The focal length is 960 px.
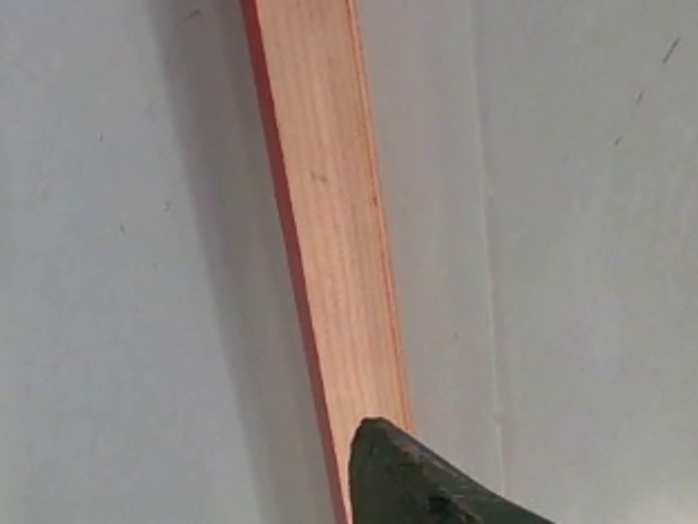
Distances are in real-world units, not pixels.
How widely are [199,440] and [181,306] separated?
3.4cm

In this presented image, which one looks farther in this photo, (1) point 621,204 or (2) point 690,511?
(2) point 690,511

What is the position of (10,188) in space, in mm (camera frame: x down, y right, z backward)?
(-15, -68, -185)

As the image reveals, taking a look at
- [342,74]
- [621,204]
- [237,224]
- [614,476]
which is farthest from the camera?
[614,476]

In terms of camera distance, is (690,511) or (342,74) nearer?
(342,74)

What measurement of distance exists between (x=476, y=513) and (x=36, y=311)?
0.12 meters

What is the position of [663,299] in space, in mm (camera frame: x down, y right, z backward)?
(9, 69, -235)

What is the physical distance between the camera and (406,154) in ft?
0.67

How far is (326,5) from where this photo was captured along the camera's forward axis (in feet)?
0.57

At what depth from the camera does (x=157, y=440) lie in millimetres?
215

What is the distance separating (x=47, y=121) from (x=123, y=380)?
0.06m

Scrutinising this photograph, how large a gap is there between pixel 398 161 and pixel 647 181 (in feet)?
0.18

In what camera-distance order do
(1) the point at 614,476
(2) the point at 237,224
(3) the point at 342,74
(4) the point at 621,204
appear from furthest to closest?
(1) the point at 614,476 → (4) the point at 621,204 → (2) the point at 237,224 → (3) the point at 342,74

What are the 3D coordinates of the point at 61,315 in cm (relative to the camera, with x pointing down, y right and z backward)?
(1.1, -6.1, -19.8)

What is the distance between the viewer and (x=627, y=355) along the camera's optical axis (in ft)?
0.78

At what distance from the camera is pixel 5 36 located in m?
0.17

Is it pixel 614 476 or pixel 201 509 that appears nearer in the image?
pixel 201 509

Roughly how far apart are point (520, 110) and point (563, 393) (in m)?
0.07

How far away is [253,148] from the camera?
196 mm

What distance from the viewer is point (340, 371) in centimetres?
20.0

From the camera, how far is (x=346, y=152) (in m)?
0.18

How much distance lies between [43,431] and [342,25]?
10.9 centimetres

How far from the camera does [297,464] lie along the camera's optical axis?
227 mm
